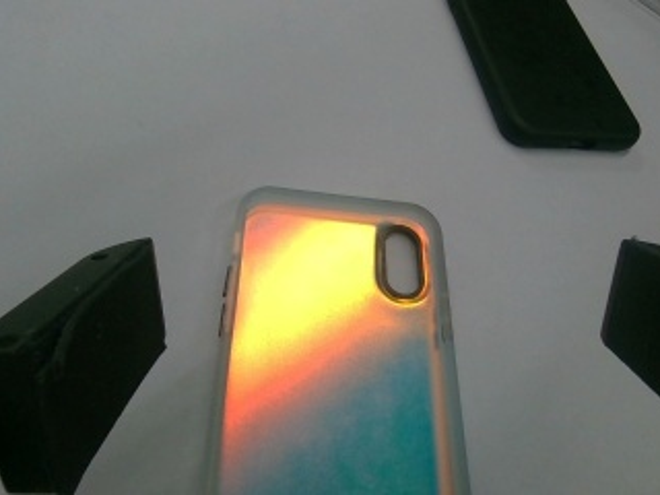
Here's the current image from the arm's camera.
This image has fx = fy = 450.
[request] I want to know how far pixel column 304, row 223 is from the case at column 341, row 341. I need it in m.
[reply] 0.046 meters
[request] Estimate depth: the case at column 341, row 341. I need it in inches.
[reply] 5.8 inches
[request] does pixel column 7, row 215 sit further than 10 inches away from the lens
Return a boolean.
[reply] false
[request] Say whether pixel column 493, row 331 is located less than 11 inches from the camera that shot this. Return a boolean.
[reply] true
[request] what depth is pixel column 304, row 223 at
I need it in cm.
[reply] 16.7 centimeters
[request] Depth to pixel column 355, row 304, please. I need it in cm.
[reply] 15.6 centimeters
